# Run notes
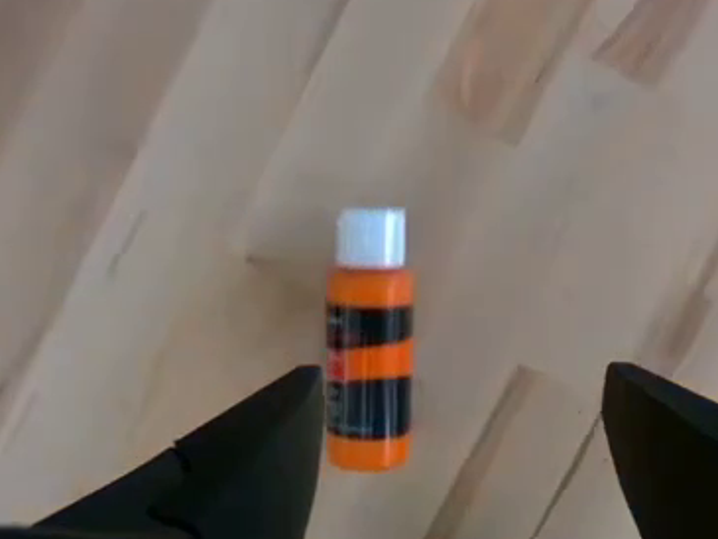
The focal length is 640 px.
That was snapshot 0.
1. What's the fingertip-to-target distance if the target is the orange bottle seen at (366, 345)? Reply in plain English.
Approximately 130 millimeters.
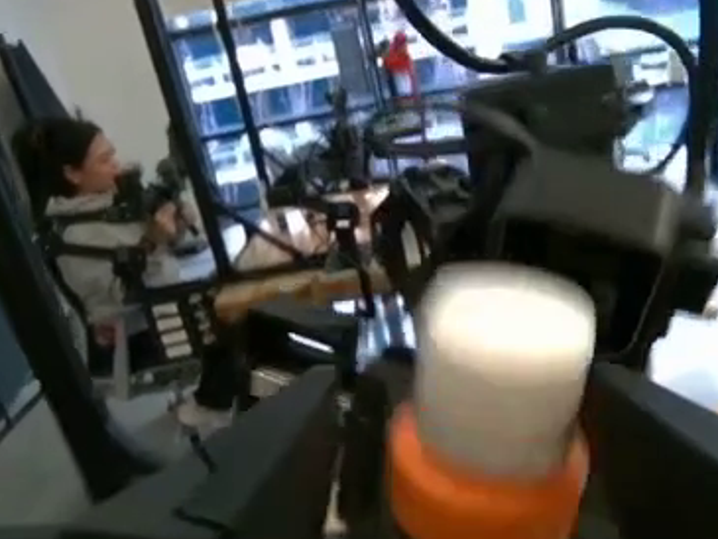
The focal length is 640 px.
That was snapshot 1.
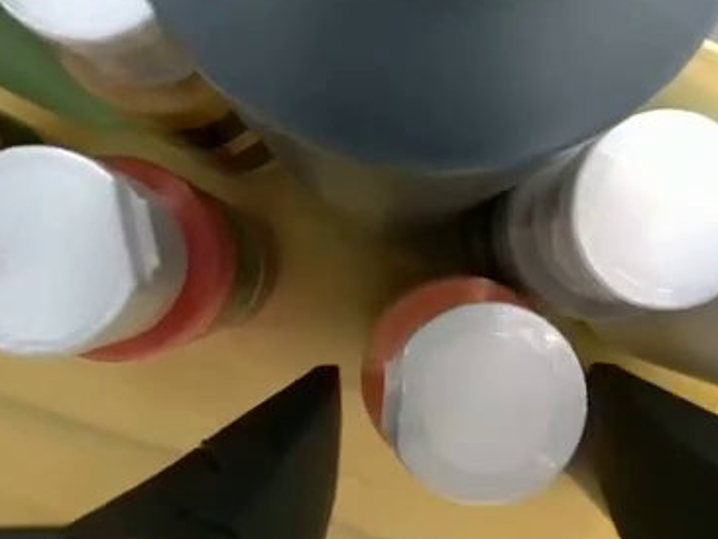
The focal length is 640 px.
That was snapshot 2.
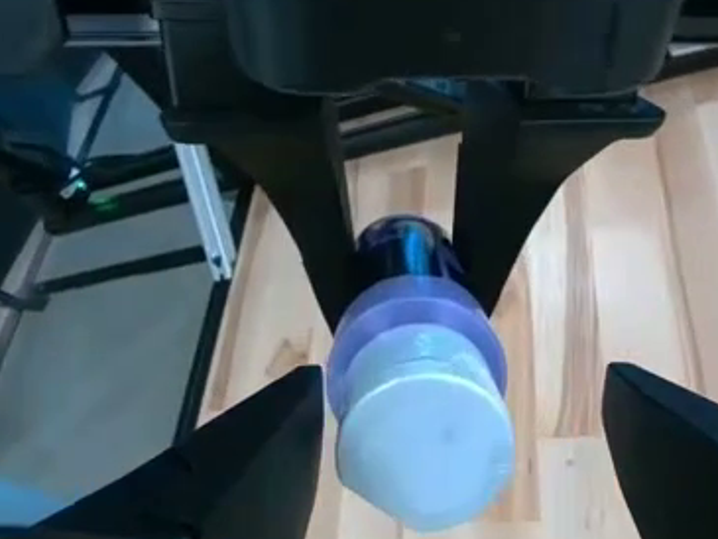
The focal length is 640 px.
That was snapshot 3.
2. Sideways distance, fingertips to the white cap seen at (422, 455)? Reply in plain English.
Best guess: 10 millimeters left.
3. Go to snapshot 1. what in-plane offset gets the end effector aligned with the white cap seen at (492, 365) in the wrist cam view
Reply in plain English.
0 millimeters right and 13 millimeters up, then it's aligned.
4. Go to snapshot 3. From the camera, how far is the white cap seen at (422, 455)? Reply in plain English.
I'd say 97 millimeters.
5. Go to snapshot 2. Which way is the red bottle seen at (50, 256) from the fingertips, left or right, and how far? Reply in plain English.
Estimate: 56 millimeters left.
